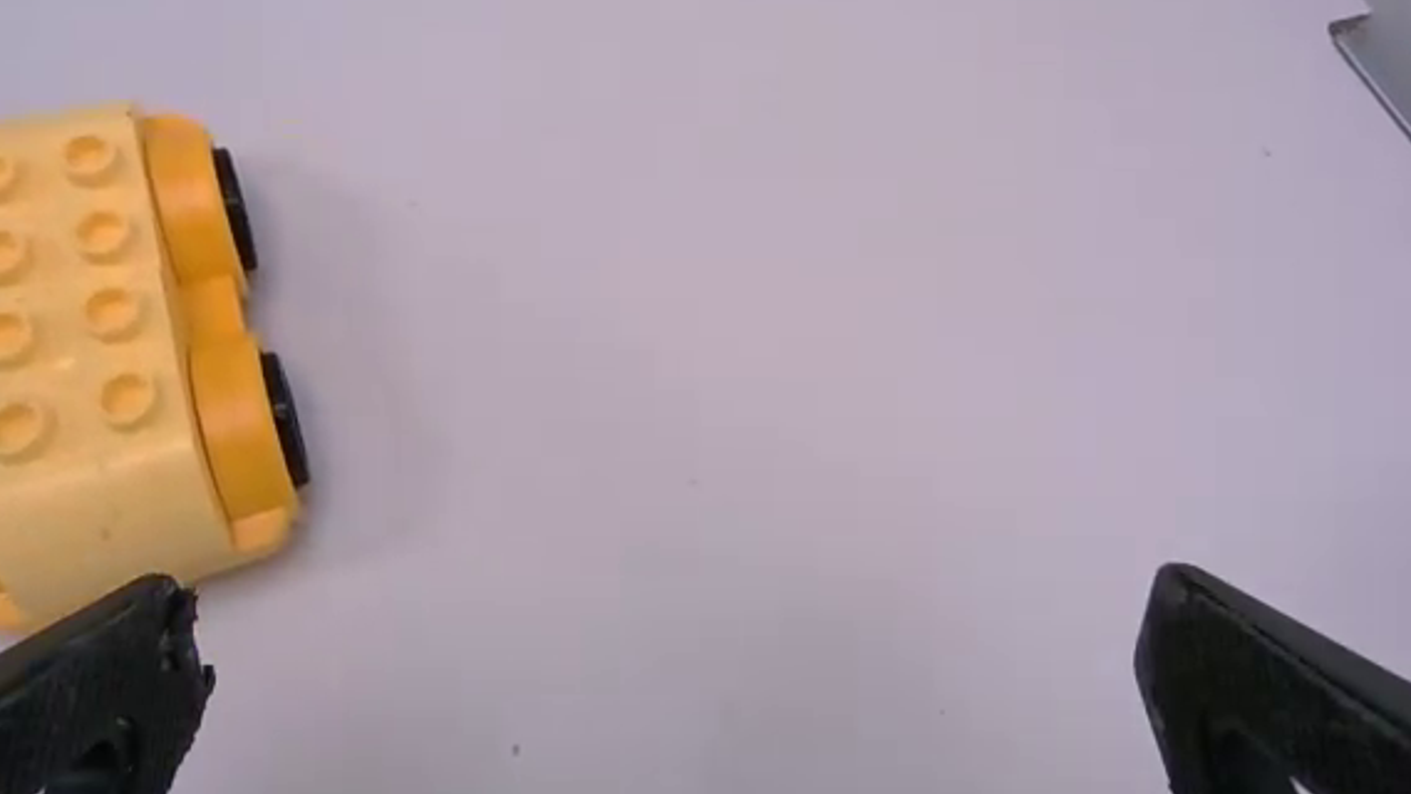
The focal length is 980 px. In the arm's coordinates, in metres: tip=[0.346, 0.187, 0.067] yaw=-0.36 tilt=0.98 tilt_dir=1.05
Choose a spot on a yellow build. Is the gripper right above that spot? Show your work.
Yellow build: at (110, 437)
Where the gripper would land: (548, 717)
Offset right in the picture ≈ -0.075 m
Offset up in the picture ≈ 0.036 m
Picture right, in the arm's axes = (cos(yaw), sin(yaw)) = (cos(-0.36), sin(-0.36)) = (0.936, -0.352)
Picture up, in the arm's axes = (-sin(yaw), cos(yaw)) = (0.352, 0.936)
Move = offset right × picture right + offset up × picture up = -0.075 × (0.936, -0.352) + 0.036 × (0.352, 0.936) = (-0.058, 0.060) m
New position = tip + move = (0.346, 0.187) + (-0.058, 0.060) = (0.288, 0.247) m
Length of the move = √((-0.058)² + 0.060²) = 0.083 m
Lined up (within 0.02 m)? 0.083 ≥ 0.02, so no
